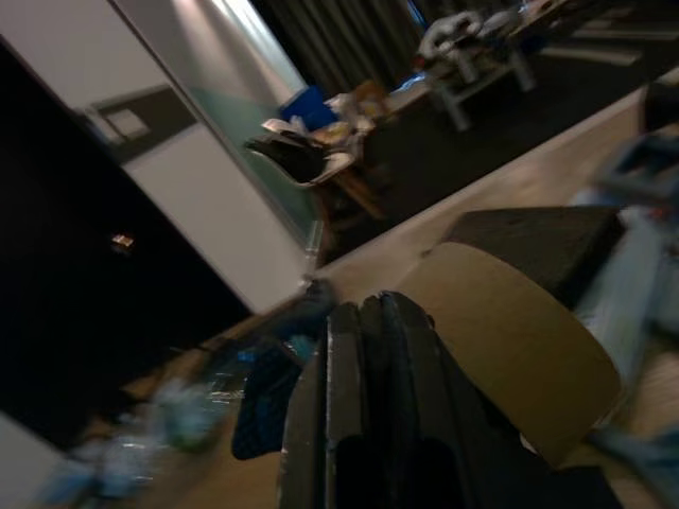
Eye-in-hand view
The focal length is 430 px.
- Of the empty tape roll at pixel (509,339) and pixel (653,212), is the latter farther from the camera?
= yep
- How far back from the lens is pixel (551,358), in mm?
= 114
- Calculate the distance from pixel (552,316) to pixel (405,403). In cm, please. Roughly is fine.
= 6
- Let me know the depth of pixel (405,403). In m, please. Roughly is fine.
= 0.07
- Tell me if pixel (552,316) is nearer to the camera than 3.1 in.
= nope
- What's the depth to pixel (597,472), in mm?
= 105
